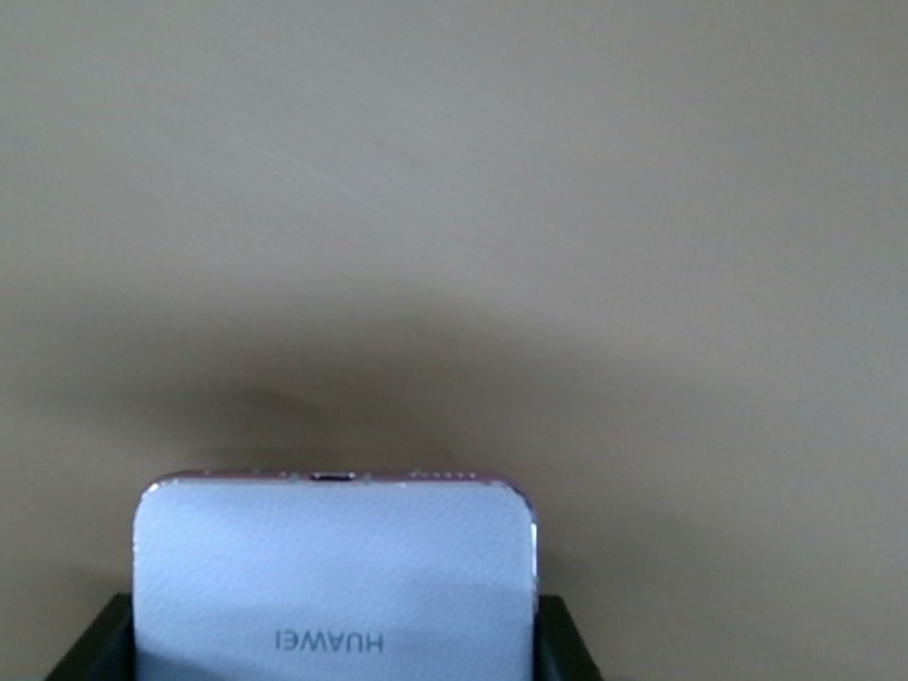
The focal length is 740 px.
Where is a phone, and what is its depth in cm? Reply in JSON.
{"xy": [332, 623], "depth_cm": 13.1}
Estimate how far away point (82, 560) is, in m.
0.190
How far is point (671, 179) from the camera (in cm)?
18.0
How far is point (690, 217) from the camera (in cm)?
18.1
